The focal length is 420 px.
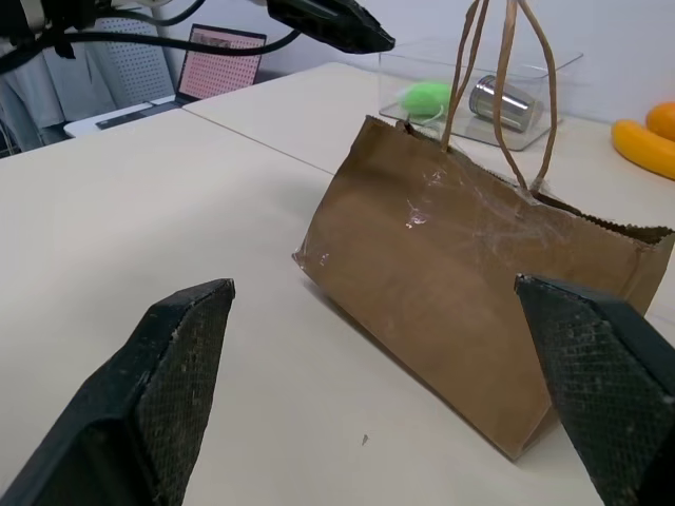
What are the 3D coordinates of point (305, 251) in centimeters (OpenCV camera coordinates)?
(-2.2, -0.2, 31.9)

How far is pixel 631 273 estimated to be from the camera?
0.613 ft

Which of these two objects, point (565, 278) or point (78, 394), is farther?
point (565, 278)

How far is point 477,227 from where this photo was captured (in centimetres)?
24.2

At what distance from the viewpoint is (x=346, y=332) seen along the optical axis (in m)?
0.30

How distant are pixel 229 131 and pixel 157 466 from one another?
606 mm

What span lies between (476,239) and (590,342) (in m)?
0.17

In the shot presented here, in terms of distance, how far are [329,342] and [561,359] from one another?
22.0 cm

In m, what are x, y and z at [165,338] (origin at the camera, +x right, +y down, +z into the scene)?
(-0.028, 0.014, 0.068)

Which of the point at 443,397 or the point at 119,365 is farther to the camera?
the point at 443,397

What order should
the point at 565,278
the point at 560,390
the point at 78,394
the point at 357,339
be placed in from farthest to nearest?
the point at 357,339 > the point at 565,278 > the point at 560,390 > the point at 78,394

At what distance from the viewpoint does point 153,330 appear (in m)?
0.07

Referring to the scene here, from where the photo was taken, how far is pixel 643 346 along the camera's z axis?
65 mm

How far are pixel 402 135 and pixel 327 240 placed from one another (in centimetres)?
9.1

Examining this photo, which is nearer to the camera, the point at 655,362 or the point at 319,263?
the point at 655,362

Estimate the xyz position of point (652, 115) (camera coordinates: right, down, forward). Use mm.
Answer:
(418, -183, 541)

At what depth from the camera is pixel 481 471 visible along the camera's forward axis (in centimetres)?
21.8

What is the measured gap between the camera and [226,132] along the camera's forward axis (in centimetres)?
61.1

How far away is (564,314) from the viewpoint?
0.268 ft

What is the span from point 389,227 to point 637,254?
0.14 metres

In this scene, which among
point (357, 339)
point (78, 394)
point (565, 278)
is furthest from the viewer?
point (357, 339)

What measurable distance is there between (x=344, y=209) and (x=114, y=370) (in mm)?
247

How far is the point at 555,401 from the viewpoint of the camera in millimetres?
87
